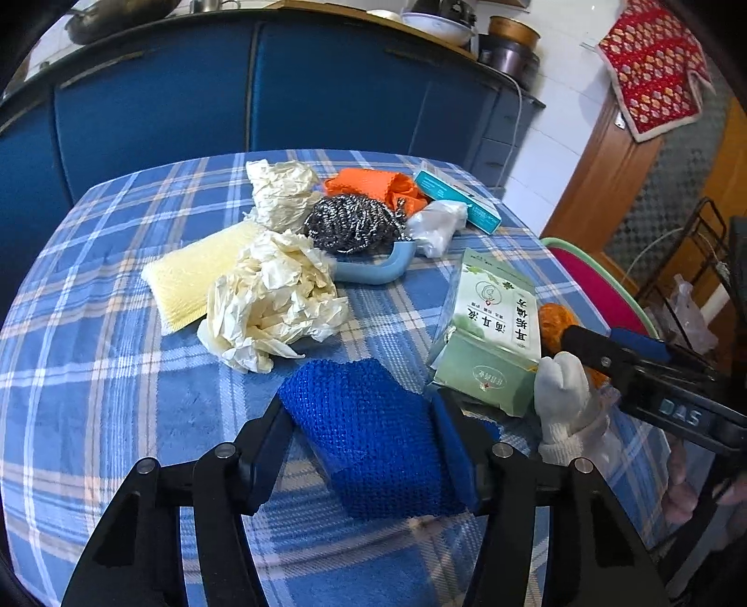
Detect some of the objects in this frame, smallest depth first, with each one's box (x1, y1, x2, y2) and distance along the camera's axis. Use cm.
1. crumpled white paper: [197, 226, 349, 373]; 11.3 cm
2. green medicine box: [428, 249, 541, 416]; 13.1 cm
3. yellow sponge: [141, 221, 258, 335]; 13.2 cm
4. orange mesh scrubber: [538, 303, 607, 388]; 15.2 cm
5. crumpled white paper: [246, 159, 322, 233]; 15.9 cm
6. light blue plastic handle: [333, 241, 416, 285]; 17.2 cm
7. orange cloth: [324, 168, 427, 217]; 19.5 cm
8. crumpled white plastic bag: [407, 200, 468, 258]; 19.7 cm
9. teal and white box: [414, 161, 502, 234]; 22.9 cm

